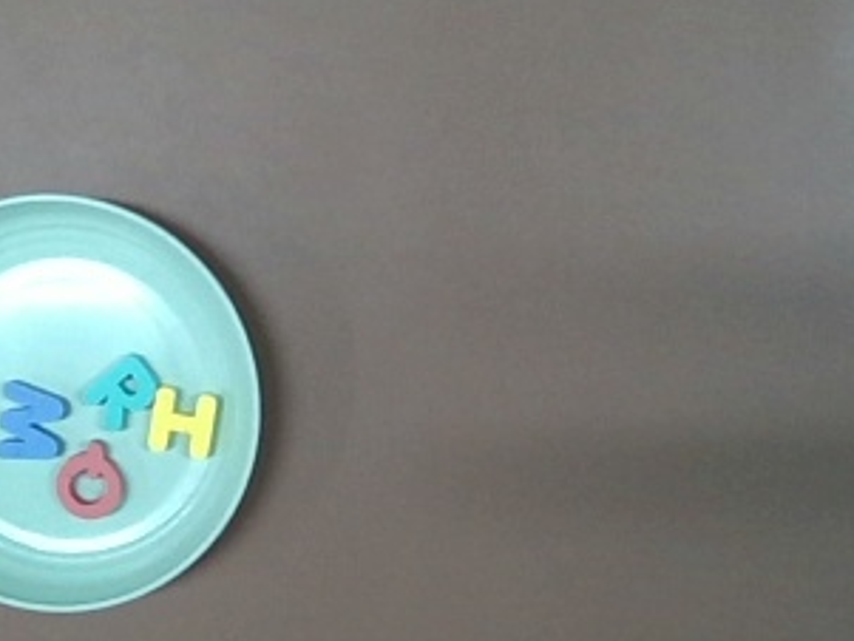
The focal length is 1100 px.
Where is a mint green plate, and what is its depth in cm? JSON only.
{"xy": [32, 290], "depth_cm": 53.8}
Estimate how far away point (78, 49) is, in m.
0.531
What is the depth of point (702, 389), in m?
0.512
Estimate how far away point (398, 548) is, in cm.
53.3
